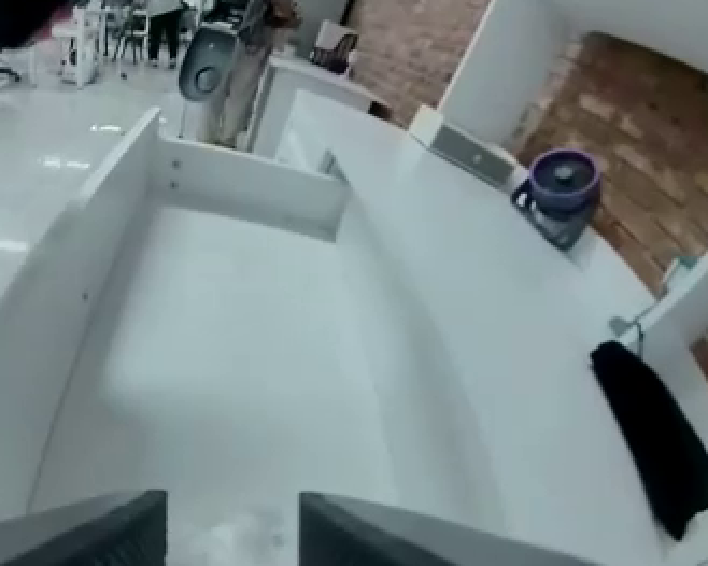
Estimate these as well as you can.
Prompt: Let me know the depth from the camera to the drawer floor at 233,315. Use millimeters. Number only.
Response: 309

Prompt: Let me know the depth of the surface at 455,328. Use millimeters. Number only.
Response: 245

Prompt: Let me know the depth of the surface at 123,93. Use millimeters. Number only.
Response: 2499

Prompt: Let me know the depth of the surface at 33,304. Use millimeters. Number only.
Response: 117

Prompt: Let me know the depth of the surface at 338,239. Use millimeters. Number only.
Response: 491

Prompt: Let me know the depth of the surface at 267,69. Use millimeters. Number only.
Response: 1613

